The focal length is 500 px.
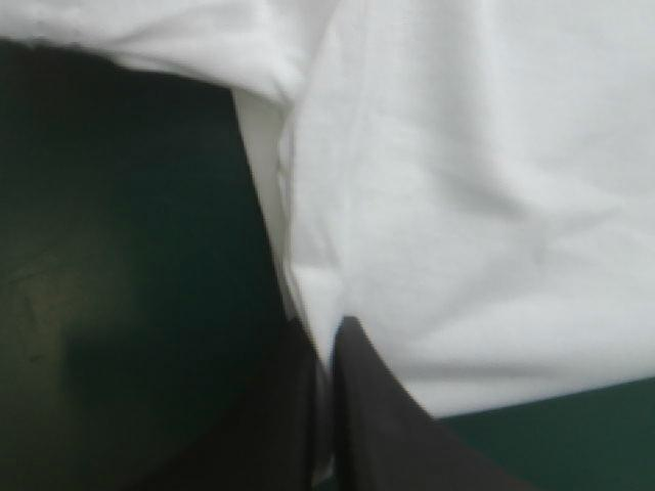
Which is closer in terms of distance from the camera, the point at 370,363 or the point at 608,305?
the point at 370,363

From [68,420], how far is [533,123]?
5.08 inches

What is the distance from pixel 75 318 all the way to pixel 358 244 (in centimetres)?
6.6

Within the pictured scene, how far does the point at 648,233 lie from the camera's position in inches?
5.12

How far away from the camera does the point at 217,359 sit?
0.12 metres

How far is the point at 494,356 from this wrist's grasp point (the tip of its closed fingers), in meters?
0.04

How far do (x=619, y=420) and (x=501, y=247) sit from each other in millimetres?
56

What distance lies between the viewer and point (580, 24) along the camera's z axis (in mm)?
124

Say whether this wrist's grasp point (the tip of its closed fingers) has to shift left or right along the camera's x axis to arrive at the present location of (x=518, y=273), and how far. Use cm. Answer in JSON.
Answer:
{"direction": "right", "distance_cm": 4.6}

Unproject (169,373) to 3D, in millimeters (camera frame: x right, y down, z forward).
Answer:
(-36, 36, 118)

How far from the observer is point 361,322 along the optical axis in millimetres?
120

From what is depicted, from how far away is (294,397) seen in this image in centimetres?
8.2

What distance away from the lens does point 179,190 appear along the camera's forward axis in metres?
0.12

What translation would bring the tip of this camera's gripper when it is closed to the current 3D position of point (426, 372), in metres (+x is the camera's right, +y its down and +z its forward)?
(0.023, 0.005, 0.003)

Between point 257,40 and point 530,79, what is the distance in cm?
6.6

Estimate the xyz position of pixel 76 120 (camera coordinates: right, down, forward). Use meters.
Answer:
(-0.055, -0.022, 0.113)

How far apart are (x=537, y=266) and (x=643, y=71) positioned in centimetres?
5.5

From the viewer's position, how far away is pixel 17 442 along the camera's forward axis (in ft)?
0.38

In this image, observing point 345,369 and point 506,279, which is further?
point 506,279

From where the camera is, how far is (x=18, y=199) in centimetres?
11.3

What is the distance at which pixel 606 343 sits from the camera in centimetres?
12.7

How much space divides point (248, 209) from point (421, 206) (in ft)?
0.14

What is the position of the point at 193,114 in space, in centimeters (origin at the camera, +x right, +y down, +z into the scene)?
(-2.9, -2.4, 11.5)

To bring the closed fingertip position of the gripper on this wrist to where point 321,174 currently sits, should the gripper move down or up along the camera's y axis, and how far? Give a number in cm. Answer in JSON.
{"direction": "up", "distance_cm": 4.2}
